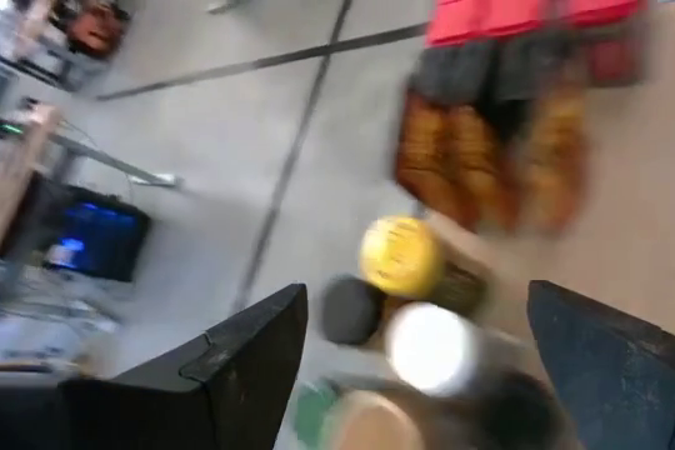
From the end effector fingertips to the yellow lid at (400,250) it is 13.6 centimeters.
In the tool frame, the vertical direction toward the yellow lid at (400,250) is down.
